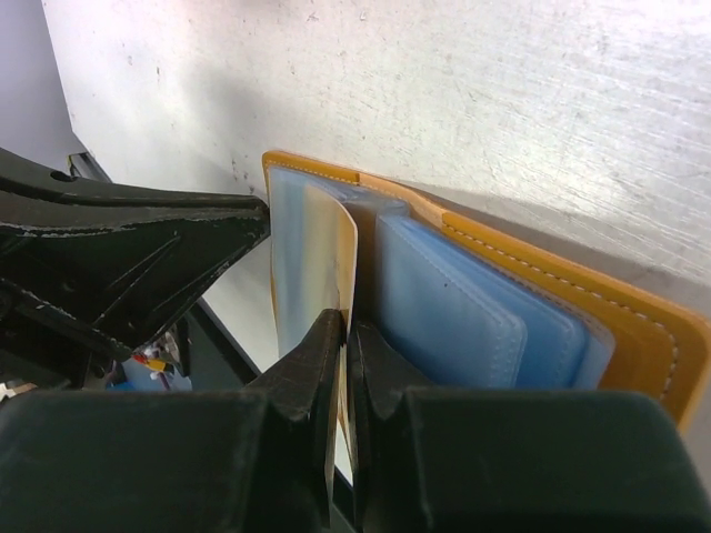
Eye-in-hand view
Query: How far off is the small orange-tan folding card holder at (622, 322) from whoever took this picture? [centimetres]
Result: 8.7 cm.
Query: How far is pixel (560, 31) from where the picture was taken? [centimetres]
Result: 8.3 cm.
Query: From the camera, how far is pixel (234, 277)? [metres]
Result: 0.251 m.
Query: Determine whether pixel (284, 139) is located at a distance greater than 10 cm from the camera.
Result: Yes.
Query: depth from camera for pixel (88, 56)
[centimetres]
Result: 37.1 cm.
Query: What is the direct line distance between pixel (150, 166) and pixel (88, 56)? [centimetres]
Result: 14.4 cm.
